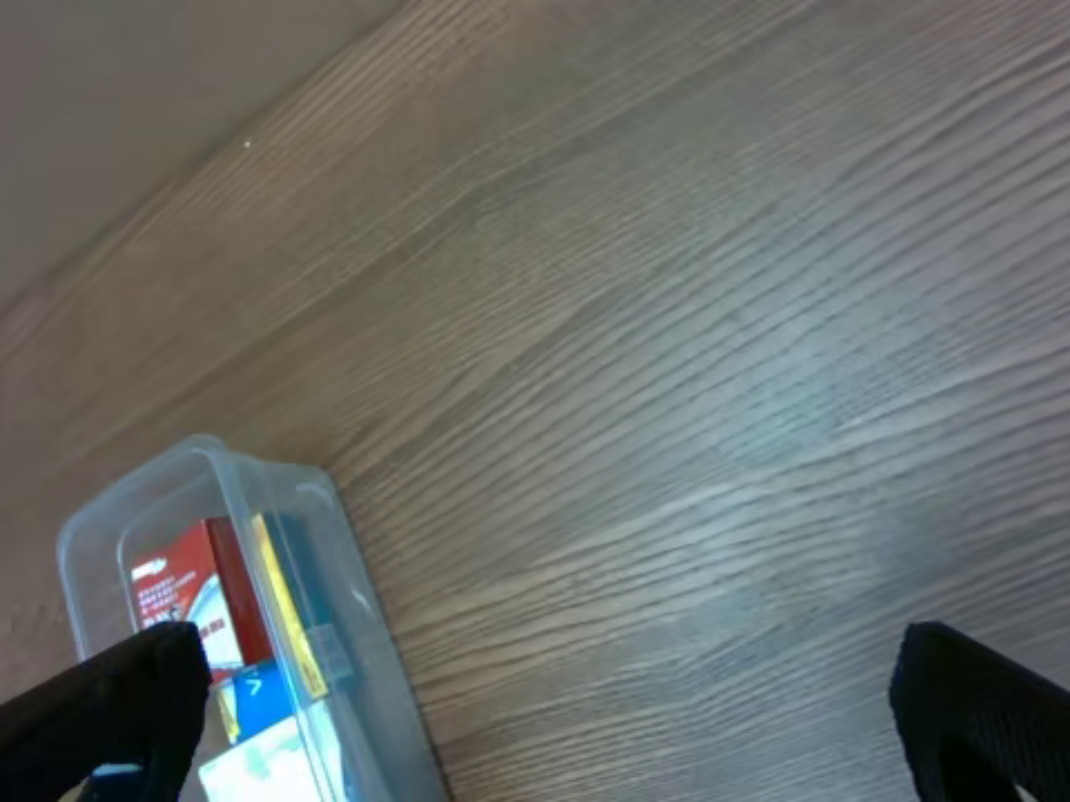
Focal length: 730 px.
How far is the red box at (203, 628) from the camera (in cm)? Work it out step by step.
Physical size ≈ 8.1 cm
Edges: (175, 542), (220, 677)
Apparent size = √((220 - 175)² + (677 - 542)²) = 142 px
Distance from the camera = focal length × physical size / apparent size = 730 × 8.1 / 142 = 41.6 cm
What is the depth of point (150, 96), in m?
0.519
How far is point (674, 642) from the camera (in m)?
0.368
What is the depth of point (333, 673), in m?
0.420
